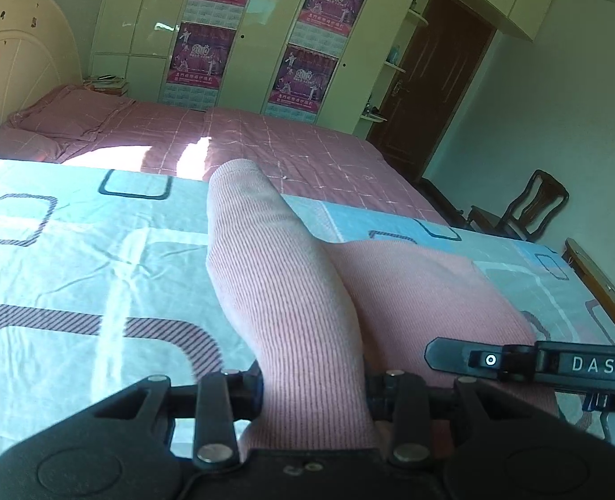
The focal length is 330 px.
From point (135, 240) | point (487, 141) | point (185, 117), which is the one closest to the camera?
point (135, 240)

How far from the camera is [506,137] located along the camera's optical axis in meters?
2.585

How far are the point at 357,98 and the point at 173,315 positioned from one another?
252.1 centimetres

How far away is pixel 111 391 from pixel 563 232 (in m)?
2.774

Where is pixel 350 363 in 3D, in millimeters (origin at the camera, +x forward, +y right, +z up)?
(114, 15, -40)

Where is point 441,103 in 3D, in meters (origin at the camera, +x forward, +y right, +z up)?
(3.040, 1.373, 1.560)

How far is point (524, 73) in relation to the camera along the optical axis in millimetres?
2325

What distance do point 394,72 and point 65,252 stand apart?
3.069m

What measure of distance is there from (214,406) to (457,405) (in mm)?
67

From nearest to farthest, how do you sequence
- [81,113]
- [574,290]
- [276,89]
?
[574,290] < [81,113] < [276,89]

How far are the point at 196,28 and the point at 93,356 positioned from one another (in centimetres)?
229.5

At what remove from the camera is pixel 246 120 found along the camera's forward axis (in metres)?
1.615

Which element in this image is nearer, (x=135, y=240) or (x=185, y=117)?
(x=135, y=240)

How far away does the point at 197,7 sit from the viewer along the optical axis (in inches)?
66.43

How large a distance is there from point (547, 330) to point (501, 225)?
2290mm

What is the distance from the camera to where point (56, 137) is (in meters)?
0.985

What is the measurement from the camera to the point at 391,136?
3163 millimetres

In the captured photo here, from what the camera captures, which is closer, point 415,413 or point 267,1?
point 415,413

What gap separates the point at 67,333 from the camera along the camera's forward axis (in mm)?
231

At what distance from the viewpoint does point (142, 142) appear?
120.1 cm

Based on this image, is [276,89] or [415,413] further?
[276,89]

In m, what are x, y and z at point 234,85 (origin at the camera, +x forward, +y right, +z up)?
(2.120, -0.514, 1.174)

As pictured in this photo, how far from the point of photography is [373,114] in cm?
276.4
